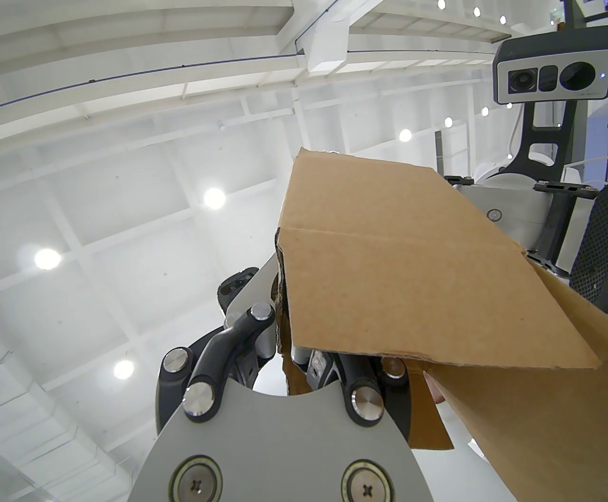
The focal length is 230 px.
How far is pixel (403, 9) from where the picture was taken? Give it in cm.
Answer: It's 282.9 centimetres away.
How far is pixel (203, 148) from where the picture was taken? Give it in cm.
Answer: It's 307.6 centimetres away.
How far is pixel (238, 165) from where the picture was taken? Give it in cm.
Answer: It's 326.0 centimetres away.
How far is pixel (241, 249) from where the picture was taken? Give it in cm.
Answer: It's 349.3 centimetres away.
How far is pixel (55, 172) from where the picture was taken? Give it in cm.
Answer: It's 260.4 centimetres away.
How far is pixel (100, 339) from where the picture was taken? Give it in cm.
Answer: It's 303.2 centimetres away.
